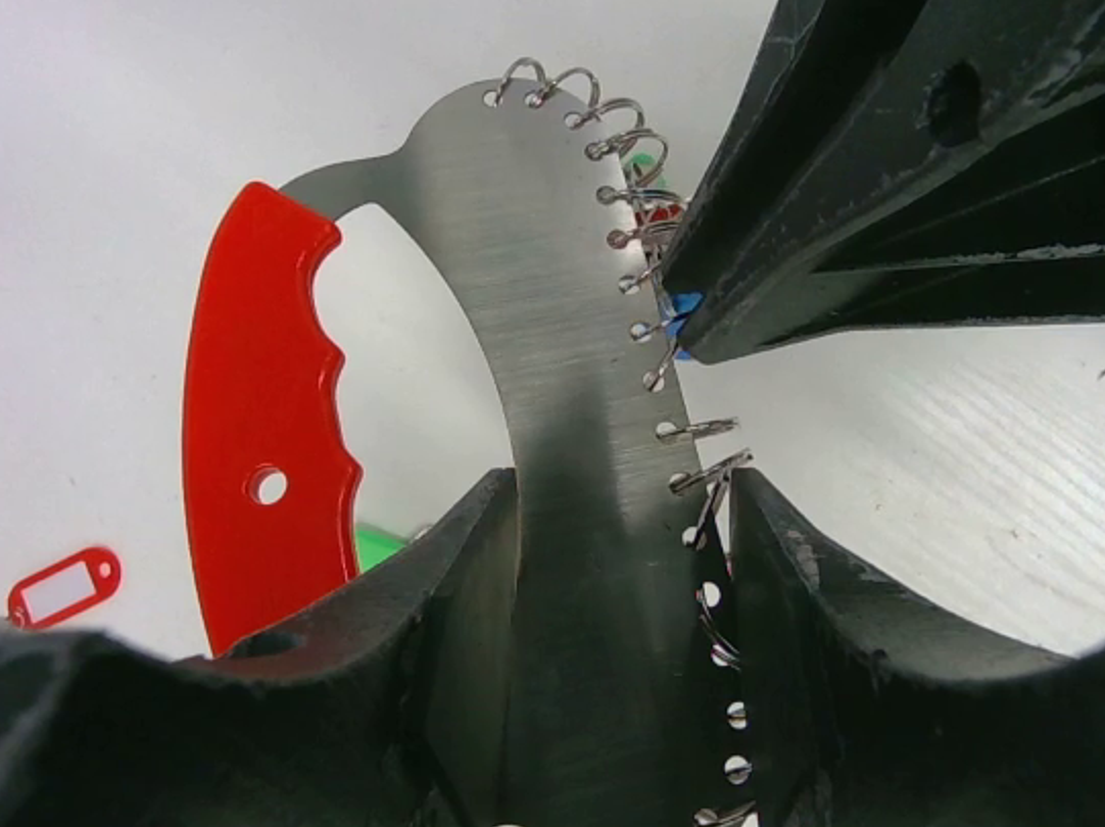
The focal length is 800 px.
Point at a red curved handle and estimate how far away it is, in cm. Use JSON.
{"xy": [264, 440], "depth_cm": 13.2}
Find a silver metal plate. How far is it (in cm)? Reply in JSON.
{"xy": [617, 736], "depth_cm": 12.1}
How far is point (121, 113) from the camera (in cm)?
33.7
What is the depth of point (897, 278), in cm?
13.4
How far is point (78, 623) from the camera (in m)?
0.31
